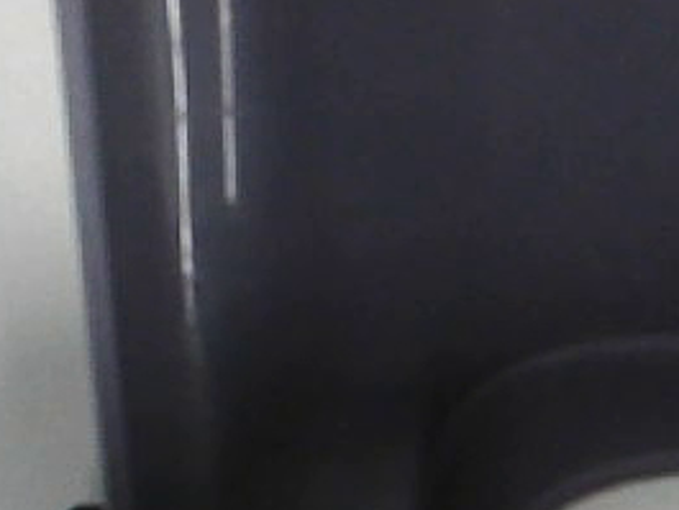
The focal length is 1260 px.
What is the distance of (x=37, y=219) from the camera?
119mm

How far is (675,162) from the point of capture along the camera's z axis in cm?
11.3

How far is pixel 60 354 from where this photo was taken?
12.4cm

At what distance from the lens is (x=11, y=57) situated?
0.12 meters
